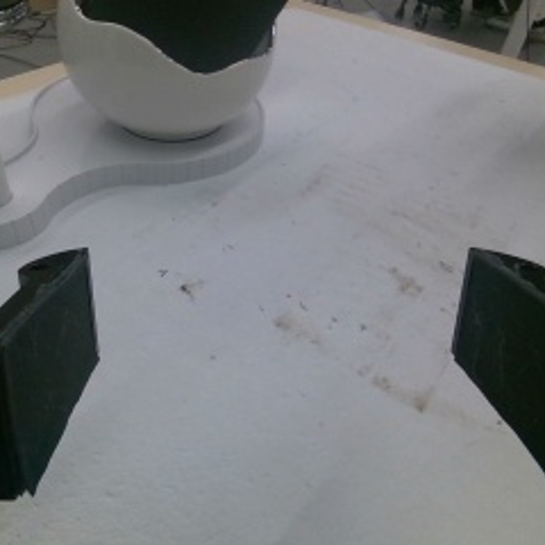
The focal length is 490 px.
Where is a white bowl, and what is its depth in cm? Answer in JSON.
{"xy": [169, 103], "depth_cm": 28.5}
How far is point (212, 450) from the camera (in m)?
0.184
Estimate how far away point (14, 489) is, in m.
0.072
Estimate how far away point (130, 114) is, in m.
0.296
